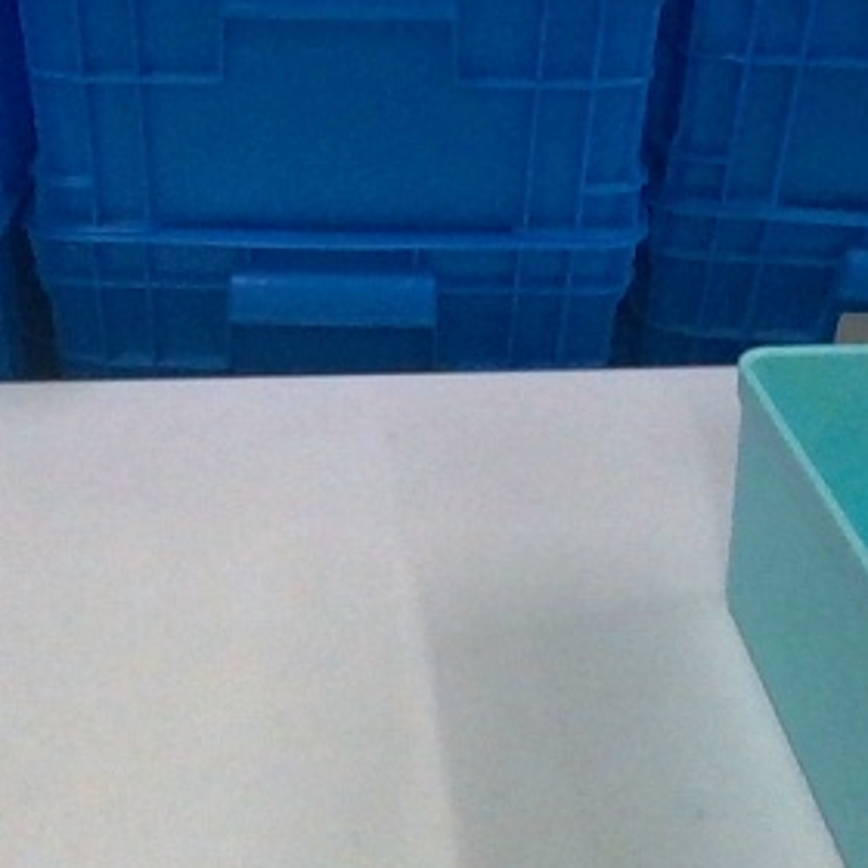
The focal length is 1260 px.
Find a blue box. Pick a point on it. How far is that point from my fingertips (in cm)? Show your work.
Where the fingertips would meet: at (466, 630), depth: about 10.0 cm
Blue box: at (392, 63), depth: about 58.0 cm
Ahead = object depth - fingertip depth = 58.0 - 10.0 = 48.0 cm
Right of the fingertips: about 0.7 cm
Down from the fingertips: about -15.4 cm
Total distance = sqrt(ahead^2 + right^2 + down^2) = sqrt(48.0^2 + 0.7^2 + (-15.4)^2) = 50.4 cm
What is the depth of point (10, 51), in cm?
60.6
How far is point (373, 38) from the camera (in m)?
0.573
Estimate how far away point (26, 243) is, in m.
0.650
